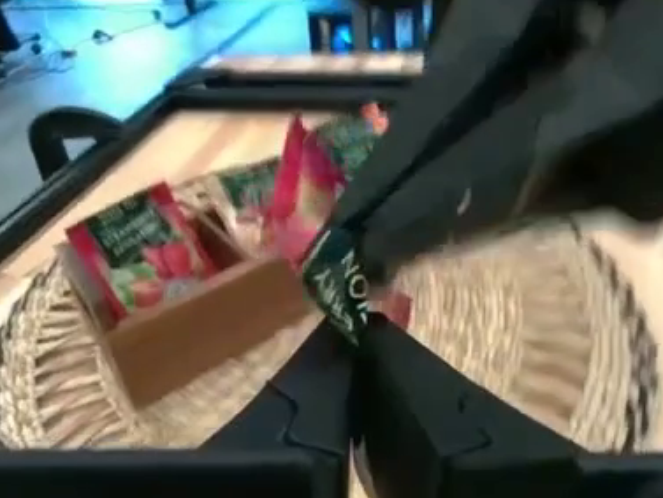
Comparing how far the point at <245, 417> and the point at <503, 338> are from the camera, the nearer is the point at <245, 417>.
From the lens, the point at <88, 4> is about 4.508 meters away.
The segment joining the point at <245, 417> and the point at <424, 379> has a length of 0.025 meters.
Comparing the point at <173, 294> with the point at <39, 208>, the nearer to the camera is the point at <173, 294>.
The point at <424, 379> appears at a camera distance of 0.077 meters.
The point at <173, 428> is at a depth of 0.273 meters.
